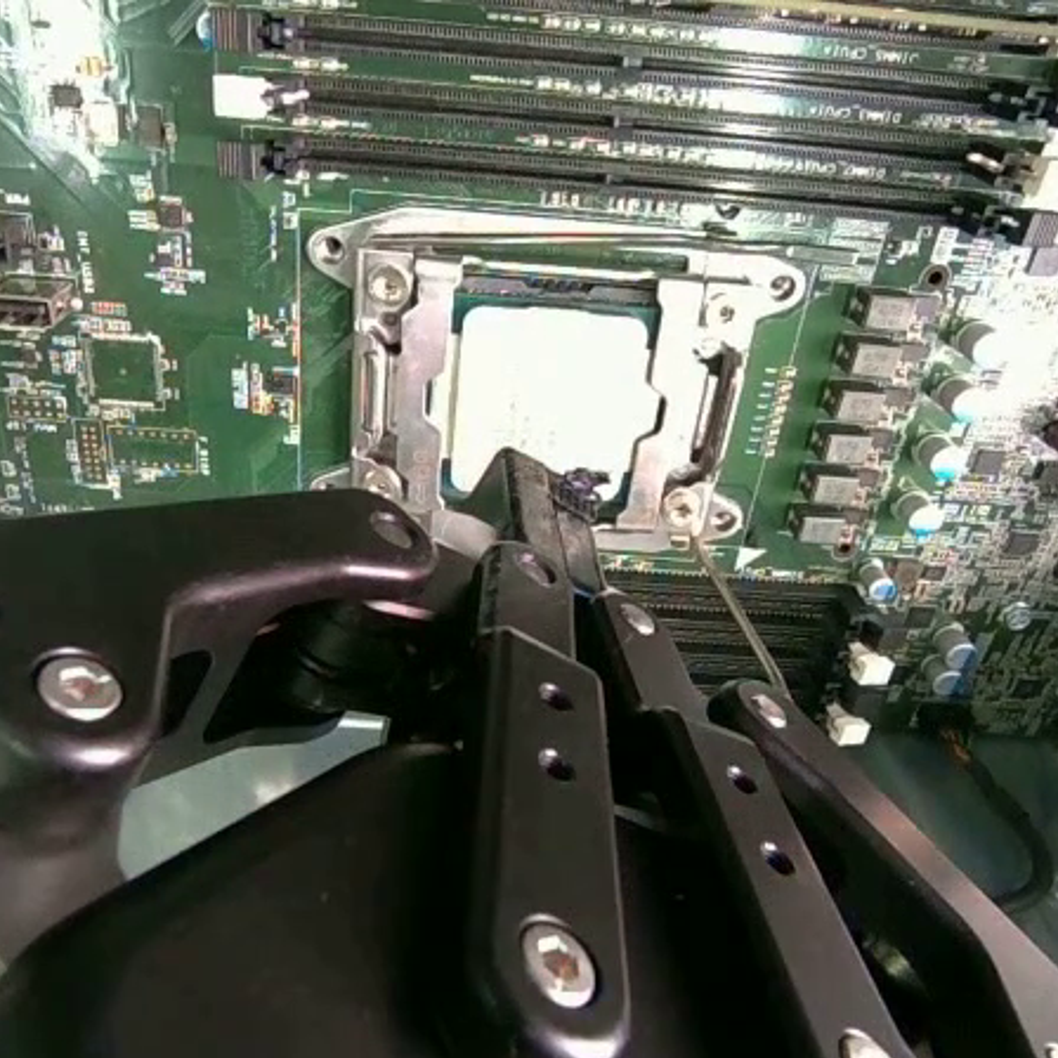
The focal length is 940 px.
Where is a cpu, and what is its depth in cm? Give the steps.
Pixel: (551, 390)
Opposite edges: (457, 395), (657, 408)
Apparent span = √((657 − 457)² + (408 − 395)²) = 200 px
True span ≈ 4.3 cm
Distance = focal length × true span / apparent span = 940 × 4.3 / 200 = 20.2 cm
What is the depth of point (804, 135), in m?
0.178
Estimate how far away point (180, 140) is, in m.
0.181
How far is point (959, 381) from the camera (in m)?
0.201
